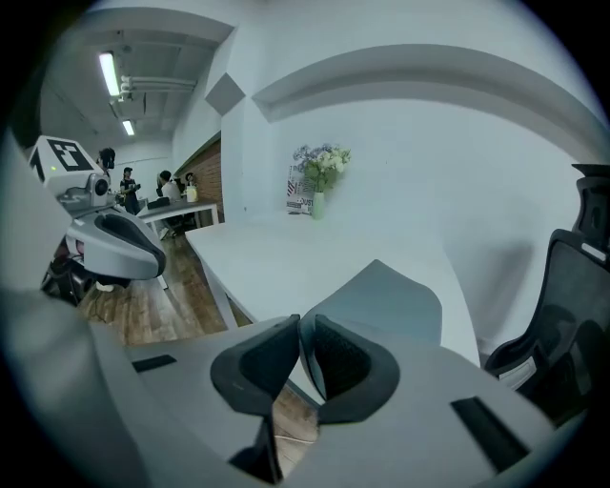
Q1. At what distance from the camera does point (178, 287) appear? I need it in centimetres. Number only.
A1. 116.7

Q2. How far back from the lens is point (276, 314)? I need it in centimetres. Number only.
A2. 19.2

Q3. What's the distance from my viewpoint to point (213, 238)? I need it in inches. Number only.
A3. 16.3

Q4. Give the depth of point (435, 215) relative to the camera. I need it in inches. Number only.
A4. 17.2

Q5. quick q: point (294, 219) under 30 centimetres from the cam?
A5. No

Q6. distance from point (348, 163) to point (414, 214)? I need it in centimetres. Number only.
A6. 36.0

